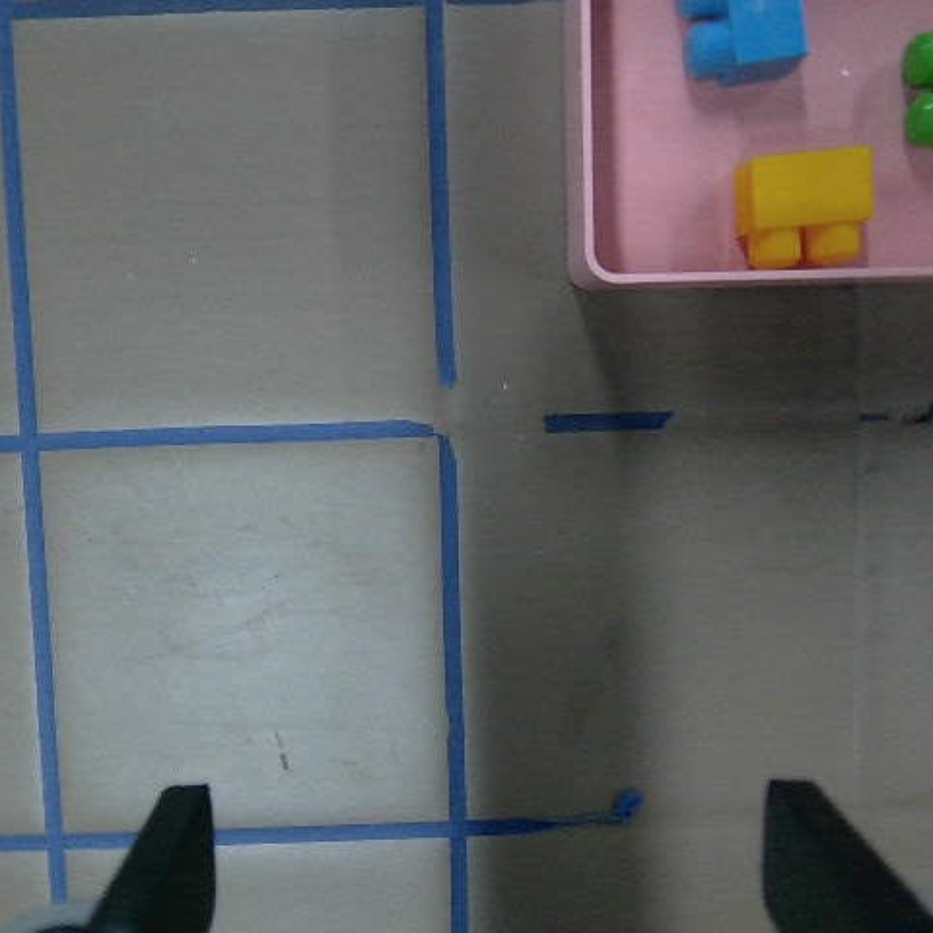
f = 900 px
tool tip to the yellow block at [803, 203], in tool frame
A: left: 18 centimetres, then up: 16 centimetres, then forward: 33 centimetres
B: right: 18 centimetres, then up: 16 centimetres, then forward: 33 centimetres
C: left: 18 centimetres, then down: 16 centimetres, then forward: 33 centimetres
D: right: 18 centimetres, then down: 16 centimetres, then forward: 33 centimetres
B: right: 18 centimetres, then up: 16 centimetres, then forward: 33 centimetres
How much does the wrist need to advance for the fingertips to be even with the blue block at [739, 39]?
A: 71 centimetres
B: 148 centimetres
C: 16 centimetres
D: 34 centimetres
D: 34 centimetres
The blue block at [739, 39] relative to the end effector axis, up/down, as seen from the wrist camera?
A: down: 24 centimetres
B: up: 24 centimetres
B: up: 24 centimetres
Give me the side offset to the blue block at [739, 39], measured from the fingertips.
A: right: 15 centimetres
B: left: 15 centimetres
A: right: 15 centimetres
